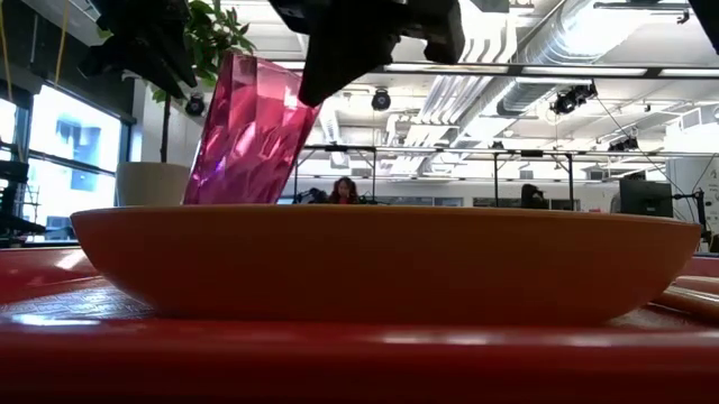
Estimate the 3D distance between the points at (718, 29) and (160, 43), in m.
0.583
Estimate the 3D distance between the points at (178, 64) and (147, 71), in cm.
3.9
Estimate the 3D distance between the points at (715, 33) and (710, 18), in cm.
1.6
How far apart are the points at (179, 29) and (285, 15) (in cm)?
15.7
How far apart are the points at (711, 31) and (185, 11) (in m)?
0.593
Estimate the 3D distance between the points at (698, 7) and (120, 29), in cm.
61.6
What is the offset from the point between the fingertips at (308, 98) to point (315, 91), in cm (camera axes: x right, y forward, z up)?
0.6, -0.5, 0.4
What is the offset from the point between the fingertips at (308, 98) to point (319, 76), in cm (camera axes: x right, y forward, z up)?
1.0, -0.8, 1.4
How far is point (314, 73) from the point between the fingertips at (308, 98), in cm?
2.0
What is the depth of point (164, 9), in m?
0.395
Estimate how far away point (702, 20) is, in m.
0.380
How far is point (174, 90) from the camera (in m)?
0.443
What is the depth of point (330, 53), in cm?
28.6
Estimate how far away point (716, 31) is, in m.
0.375
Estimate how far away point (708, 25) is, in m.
0.378
